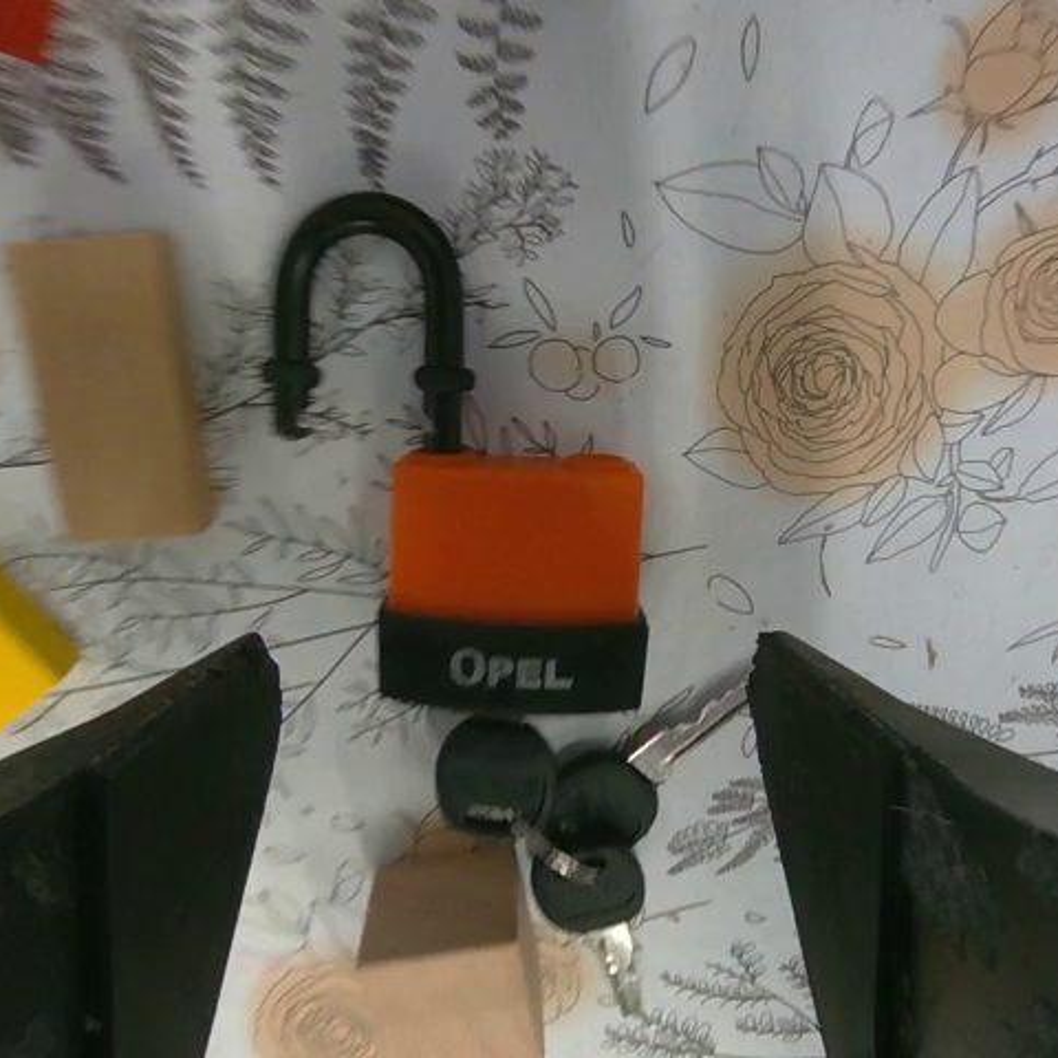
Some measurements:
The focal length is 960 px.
Query: What does the wooden block located at 98,285 measure lengthwise (centimeters)? Answer in JSON.
Result: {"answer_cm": 4.9}
Query: Please compare the orange padlock located at 512,622 and the small key located at 602,814 and say which is nearer to the camera. Answer in JSON.
Result: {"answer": "orange padlock"}
Query: What width must the gripper clear to close on the wooden block located at 98,285 (centimeters)? Answer in JSON.
Result: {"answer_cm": 2.5}
